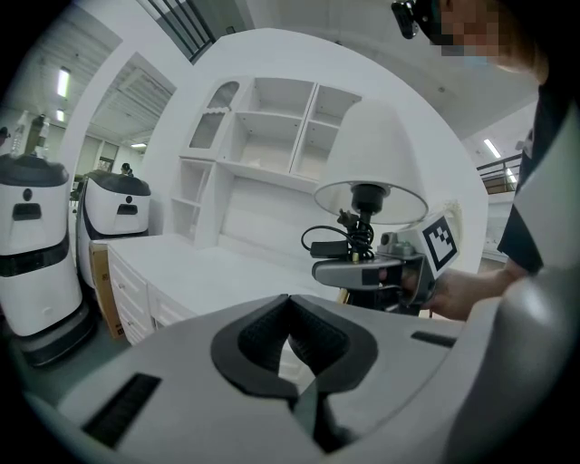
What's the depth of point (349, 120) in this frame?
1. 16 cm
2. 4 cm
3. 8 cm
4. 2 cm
1

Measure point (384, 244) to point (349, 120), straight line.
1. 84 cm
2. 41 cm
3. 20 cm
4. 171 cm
3

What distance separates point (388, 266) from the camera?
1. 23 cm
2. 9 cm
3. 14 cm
3

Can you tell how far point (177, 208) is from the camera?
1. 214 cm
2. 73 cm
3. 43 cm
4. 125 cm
2

